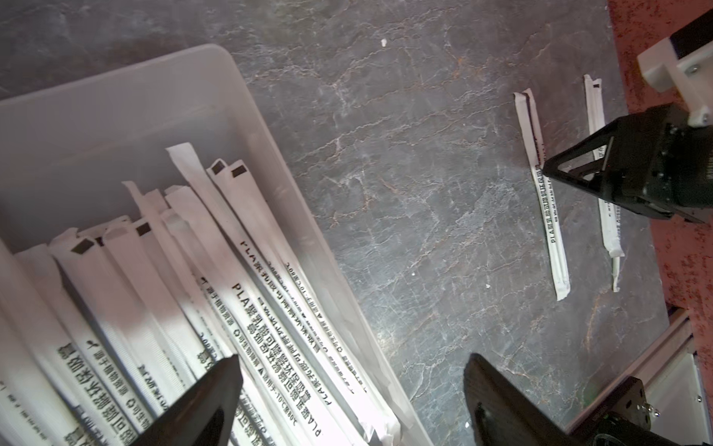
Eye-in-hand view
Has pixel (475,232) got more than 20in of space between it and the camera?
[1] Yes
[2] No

[2]

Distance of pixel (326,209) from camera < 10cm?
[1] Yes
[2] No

[2]

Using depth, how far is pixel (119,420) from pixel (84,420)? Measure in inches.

0.6in

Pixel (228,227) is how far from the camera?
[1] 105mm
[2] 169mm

[2]

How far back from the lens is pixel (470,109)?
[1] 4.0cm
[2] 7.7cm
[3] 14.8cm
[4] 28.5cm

[4]

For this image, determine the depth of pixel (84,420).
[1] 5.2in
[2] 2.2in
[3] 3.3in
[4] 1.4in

[1]

